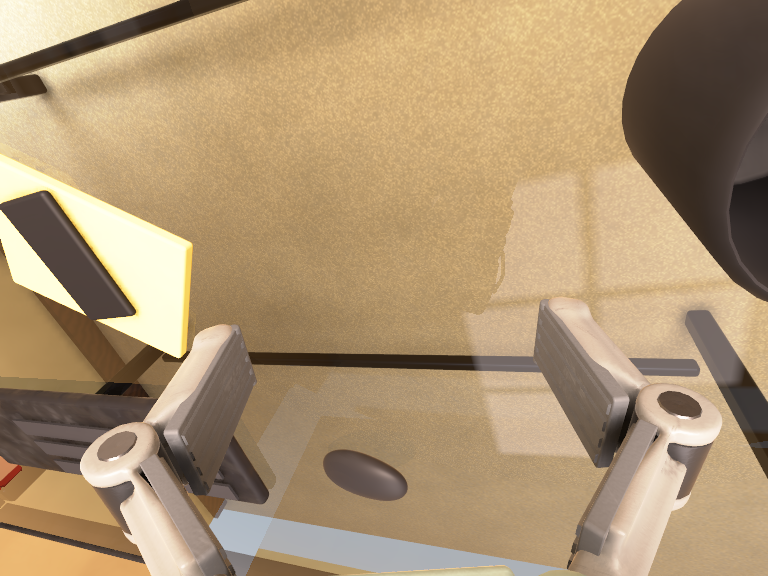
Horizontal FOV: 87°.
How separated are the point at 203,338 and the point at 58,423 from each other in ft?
1.877

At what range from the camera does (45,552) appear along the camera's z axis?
5.096 feet

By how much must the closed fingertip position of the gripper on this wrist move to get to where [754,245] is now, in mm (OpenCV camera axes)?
(139, -34, 18)

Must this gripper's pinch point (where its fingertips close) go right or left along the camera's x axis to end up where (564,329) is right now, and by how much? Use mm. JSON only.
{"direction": "right", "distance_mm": 48}

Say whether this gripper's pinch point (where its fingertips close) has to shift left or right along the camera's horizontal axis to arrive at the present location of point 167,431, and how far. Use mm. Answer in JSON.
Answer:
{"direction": "left", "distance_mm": 52}

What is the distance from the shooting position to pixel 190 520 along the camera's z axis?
0.241 feet

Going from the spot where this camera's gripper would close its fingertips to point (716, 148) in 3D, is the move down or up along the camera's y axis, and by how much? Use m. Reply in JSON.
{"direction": "up", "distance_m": 0.054}

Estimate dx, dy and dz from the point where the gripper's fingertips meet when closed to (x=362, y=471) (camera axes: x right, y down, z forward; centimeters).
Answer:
(-2.4, 16.3, 26.3)

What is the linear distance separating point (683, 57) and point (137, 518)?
203mm

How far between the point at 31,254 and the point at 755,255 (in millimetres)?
499

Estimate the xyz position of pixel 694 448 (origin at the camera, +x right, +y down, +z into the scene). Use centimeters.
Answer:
(6.3, 3.2, 8.1)

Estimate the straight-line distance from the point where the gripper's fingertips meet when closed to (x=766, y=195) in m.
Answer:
0.187

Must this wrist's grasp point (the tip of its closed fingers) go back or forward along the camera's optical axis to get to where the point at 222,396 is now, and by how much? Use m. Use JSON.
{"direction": "back", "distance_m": 0.021}

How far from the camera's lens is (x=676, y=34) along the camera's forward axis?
0.489ft

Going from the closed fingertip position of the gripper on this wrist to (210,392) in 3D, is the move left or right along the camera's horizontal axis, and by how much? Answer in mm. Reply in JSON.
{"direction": "left", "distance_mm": 49}

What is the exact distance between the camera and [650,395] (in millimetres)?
88

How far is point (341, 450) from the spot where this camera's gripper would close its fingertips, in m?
0.325

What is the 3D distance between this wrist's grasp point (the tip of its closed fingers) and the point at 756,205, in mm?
177

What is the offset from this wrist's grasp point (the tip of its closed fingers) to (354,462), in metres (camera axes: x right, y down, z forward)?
(-0.032, 0.157, 0.268)

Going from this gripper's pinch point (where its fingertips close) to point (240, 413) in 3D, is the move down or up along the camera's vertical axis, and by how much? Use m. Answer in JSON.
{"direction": "down", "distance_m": 0.021}
